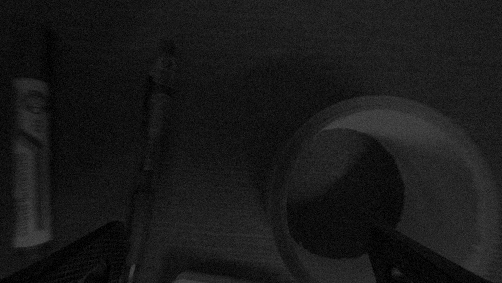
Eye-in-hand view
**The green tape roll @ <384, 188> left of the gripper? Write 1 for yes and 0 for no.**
0

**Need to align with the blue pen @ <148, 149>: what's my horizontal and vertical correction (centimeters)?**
Left 5.7 cm and up 0.7 cm.

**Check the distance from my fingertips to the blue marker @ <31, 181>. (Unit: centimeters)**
About 12.8 cm.

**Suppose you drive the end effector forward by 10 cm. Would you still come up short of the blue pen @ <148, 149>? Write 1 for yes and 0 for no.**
0

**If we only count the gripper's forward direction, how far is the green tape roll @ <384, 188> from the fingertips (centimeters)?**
About 5.3 cm.

